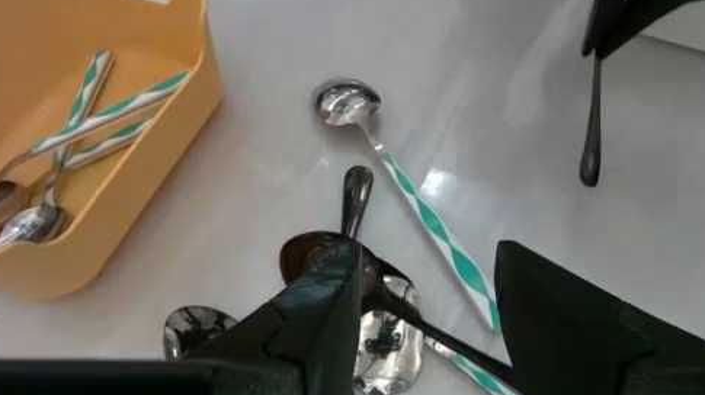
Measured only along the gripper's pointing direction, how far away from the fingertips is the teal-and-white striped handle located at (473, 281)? Close to 13.3 centimetres.
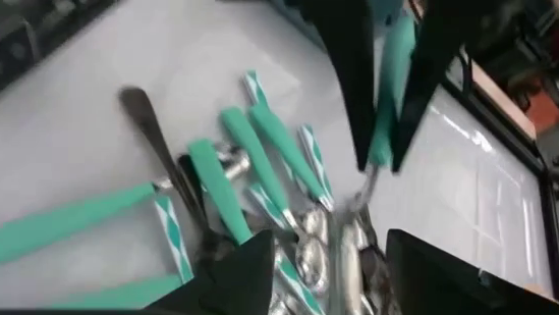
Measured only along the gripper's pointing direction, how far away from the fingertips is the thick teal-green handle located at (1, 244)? Close to 6.4 centimetres.
